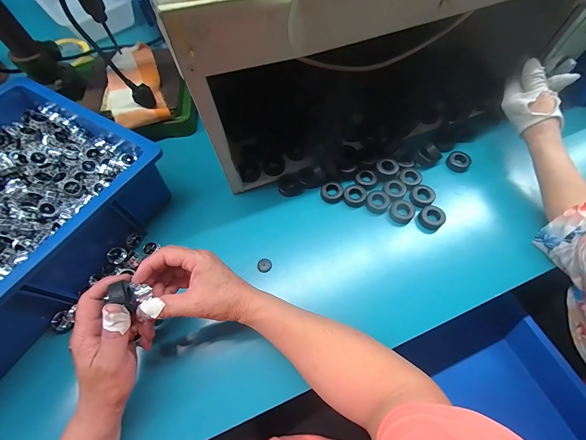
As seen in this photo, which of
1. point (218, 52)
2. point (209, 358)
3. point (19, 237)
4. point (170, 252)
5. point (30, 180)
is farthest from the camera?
point (30, 180)

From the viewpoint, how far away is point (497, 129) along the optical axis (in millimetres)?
540

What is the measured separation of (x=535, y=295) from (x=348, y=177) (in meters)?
0.459

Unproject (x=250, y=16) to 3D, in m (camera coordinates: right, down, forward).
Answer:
(-0.040, -0.190, 0.252)

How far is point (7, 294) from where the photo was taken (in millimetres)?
302

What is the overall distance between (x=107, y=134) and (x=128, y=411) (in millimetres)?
407

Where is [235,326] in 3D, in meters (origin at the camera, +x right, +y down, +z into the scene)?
(-0.080, 0.147, 0.372)

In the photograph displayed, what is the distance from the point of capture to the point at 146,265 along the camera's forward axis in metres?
0.295

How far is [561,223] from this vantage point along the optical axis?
0.381m

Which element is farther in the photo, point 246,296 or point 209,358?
point 209,358

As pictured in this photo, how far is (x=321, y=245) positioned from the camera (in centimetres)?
54.6

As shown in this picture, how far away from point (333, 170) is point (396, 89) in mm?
199

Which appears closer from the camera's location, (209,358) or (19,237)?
(209,358)

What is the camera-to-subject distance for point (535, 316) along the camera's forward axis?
55.1cm

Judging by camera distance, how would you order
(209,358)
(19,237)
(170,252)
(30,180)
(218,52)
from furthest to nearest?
1. (30,180)
2. (19,237)
3. (209,358)
4. (170,252)
5. (218,52)

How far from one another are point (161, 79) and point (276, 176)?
1.050 feet

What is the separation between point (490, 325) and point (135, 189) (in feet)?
2.400

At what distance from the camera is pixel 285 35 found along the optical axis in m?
0.272

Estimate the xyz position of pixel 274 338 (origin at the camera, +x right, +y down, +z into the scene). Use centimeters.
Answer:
(-2.0, 13.3, 30.5)

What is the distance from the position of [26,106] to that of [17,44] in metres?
0.107

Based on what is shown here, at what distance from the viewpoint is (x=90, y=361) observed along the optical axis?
264mm

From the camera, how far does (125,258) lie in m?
0.412

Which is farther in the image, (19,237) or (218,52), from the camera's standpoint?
(19,237)
